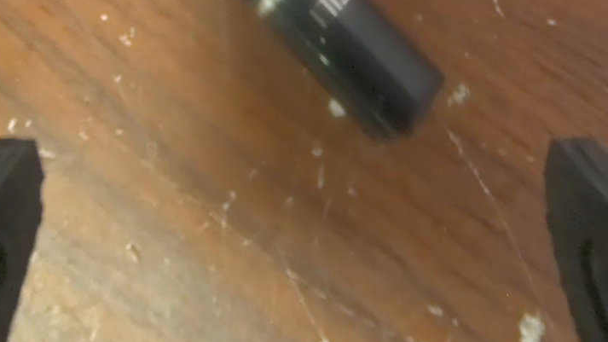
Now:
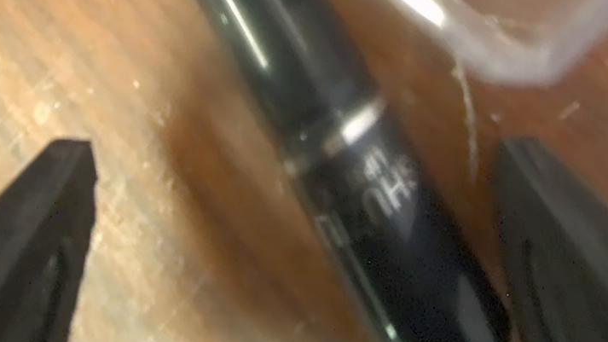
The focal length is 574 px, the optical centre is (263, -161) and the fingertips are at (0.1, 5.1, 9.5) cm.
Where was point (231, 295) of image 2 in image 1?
[199, 163]
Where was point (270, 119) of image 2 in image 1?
out of view
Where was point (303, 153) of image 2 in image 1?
out of view
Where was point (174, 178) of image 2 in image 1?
[144, 83]
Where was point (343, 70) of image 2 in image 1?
out of view
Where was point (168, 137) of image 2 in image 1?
[135, 53]
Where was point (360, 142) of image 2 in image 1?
out of view
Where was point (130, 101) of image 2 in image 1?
[100, 32]
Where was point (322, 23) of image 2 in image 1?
out of view
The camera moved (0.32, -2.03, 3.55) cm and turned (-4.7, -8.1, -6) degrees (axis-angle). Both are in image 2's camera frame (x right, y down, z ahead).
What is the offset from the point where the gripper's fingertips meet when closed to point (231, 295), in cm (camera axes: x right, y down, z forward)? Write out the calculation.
In image 1: (199, 163)
Lens distortion: small
Without the rotation = (199, 163) rotated by (4.7, 8.1, 6) degrees = (252, 97)
Disparity in y = 97 - 295 = -198 px
Pixels from centre = 97 - (-161) = 258 px
Depth = (focal length * move down - pixels from centre * move ahead) / disparity = (574 * (-2.03) - 258 * 3.55) / (-198) = (-1165.22 - 915.9) / (-198) = -2081.12 / (-198) = 10.5 cm
Right of the camera: about -0.6 cm
Down from the camera: about 7.8 cm
Offset = (right, down, depth) - fingertips = (-0.6, 7.8, 10.5) - (0.1, 5.1, 9.5) = (-0.7, 2.7, 1.0) cm
Between the fingers? no
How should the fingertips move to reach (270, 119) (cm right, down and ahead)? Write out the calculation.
In image 1: out of view, so can't triangulate
Estimated depth: about 9.6 cm
Right of the camera: about 0.1 cm
Down from the camera: about 4.4 cm
Offset = (right, down, depth) - fingertips = (0.1, 4.4, 9.6) - (0.1, 5.1, 9.5) = (0.0, -0.7, 0.1) cm
Between the fingers? yes
